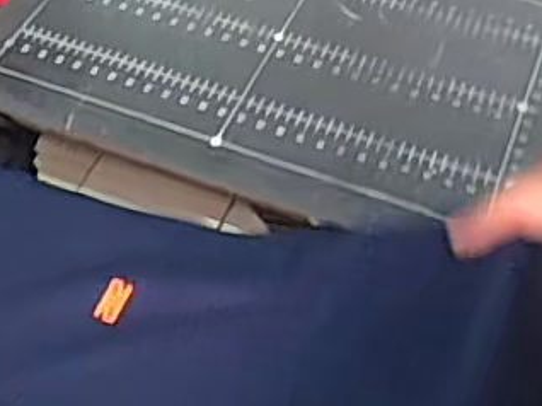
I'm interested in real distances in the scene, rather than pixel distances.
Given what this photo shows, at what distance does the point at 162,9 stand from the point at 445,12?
0.305m

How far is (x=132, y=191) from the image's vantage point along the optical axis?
92.9cm

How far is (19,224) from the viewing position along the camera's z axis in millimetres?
833

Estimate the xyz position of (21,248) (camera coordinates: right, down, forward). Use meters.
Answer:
(-0.212, 0.039, 0.819)

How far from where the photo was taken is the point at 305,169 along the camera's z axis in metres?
0.909

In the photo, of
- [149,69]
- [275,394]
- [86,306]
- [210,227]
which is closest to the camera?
[275,394]

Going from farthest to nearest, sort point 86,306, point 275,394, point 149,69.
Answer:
1. point 149,69
2. point 86,306
3. point 275,394

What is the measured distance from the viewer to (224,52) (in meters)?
1.014

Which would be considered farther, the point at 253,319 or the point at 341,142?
the point at 341,142

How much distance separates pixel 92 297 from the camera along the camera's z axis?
798 mm

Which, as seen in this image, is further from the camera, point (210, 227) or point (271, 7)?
point (271, 7)

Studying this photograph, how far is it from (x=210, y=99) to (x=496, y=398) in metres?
0.415

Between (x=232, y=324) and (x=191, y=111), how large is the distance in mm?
271

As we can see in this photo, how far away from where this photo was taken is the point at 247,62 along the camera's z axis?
1007 millimetres

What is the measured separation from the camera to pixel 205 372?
2.393ft

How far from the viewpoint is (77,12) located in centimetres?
103.8

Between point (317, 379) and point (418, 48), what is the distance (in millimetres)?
440

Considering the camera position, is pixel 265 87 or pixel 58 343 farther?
pixel 265 87

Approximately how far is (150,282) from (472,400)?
270 millimetres

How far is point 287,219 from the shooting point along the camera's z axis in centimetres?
89.1

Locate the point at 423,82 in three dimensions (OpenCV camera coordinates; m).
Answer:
(0.153, -0.121, 0.987)

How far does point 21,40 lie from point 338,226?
39.8 centimetres

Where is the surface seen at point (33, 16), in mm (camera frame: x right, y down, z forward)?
(-258, -202, 1033)
